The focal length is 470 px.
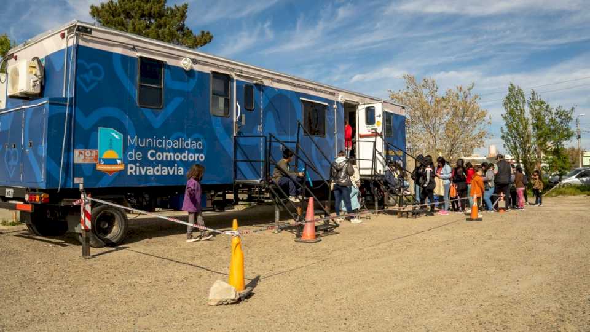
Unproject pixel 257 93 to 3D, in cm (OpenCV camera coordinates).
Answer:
(-84, -163, 1050)

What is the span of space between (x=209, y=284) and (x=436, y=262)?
10.8 ft

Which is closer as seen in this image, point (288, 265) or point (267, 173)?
point (288, 265)

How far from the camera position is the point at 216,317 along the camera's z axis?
14.8 feet

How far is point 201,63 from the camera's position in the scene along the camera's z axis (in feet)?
30.8

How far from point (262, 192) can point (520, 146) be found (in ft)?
59.2

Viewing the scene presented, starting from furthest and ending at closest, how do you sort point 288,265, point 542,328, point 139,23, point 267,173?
point 139,23, point 267,173, point 288,265, point 542,328

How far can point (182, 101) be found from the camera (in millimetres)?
8938

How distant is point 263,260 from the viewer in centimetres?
711

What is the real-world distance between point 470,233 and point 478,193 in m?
3.99

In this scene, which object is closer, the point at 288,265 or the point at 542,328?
the point at 542,328

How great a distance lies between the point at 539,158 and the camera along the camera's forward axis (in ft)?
75.2

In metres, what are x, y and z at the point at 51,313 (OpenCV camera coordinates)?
(-2.43, 1.48, 4.66)

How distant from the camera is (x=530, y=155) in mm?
23297

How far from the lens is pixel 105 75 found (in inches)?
308

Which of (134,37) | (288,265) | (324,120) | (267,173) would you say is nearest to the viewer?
(288,265)

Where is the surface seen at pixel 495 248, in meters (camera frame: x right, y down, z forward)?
(3.40, 1.39, 7.92)

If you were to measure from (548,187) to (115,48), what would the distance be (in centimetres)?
2293

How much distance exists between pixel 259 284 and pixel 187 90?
473 centimetres

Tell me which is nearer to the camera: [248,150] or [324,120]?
[248,150]

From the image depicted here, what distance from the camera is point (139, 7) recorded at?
74.6ft

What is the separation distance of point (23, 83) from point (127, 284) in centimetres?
441

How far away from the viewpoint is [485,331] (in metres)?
4.04
